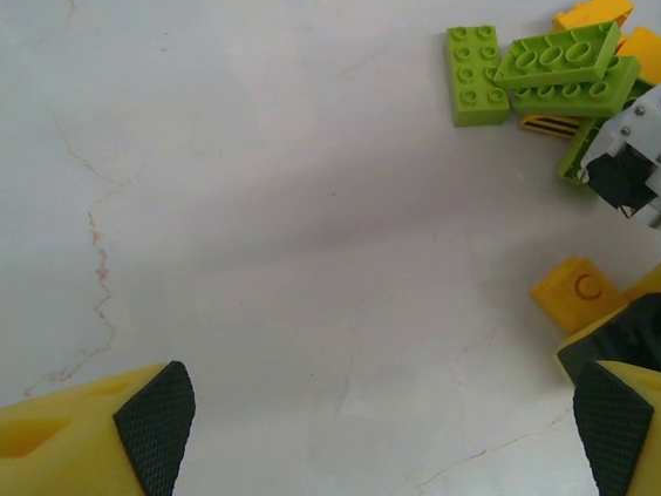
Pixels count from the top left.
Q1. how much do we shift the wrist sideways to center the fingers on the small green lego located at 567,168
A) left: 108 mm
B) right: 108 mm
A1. B) right: 108 mm

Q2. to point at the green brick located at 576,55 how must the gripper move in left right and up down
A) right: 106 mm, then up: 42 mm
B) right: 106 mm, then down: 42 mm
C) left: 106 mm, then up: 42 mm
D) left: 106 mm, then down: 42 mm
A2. A) right: 106 mm, then up: 42 mm

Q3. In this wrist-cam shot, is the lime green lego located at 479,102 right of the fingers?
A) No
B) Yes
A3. B) Yes

